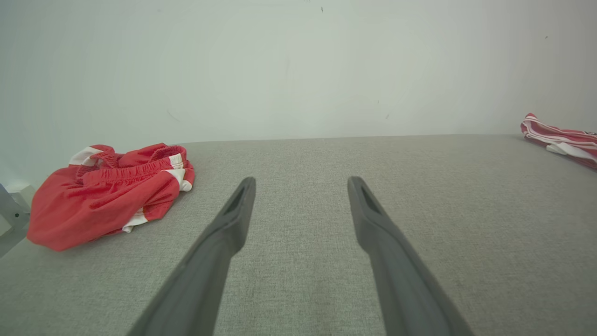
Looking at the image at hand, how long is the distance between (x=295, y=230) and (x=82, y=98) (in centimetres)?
69.7

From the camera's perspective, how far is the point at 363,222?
8.9cm

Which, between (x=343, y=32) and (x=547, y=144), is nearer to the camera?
(x=547, y=144)

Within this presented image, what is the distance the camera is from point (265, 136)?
625 mm

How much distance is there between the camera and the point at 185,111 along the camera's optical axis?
1.925ft

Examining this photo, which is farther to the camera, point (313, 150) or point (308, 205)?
point (313, 150)

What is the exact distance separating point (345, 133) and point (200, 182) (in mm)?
429

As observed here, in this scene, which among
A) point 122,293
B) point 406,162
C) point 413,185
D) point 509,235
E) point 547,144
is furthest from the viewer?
point 547,144

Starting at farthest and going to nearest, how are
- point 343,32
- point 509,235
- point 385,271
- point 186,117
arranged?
point 186,117 → point 343,32 → point 509,235 → point 385,271

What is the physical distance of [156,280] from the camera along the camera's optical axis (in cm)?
20.1

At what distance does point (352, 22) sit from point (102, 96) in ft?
2.13

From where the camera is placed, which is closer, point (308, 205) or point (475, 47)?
point (308, 205)

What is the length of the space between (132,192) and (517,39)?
0.85 meters

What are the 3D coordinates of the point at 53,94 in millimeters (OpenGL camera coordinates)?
(-640, 217, -555)

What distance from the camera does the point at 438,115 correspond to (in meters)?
0.61

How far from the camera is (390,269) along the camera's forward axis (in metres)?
0.07

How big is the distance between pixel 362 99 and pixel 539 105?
0.51m

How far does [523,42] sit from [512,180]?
48.5 centimetres

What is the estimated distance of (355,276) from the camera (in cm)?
19.7

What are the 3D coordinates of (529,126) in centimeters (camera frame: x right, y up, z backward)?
(46.1, 10.3, -42.7)

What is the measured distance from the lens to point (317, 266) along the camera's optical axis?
0.20 m

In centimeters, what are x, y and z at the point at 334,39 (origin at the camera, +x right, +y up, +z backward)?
(8.4, 32.2, -51.8)

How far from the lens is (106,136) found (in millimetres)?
613
